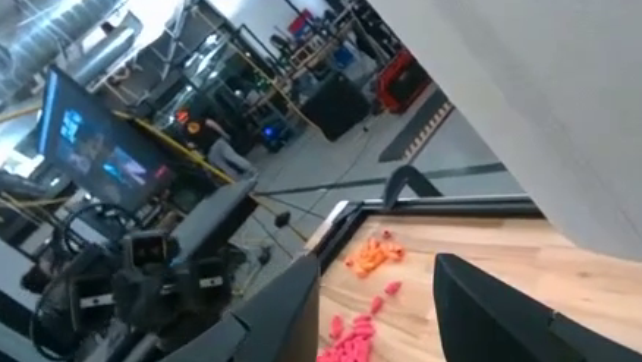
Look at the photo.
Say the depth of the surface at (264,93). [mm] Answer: 5167 millimeters
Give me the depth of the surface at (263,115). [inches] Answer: 208 inches
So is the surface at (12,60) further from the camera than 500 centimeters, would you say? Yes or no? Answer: no
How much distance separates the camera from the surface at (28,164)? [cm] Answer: 455 centimeters
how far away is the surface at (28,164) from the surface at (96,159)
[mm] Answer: 3872 millimeters
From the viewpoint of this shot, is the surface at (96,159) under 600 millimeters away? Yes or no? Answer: no
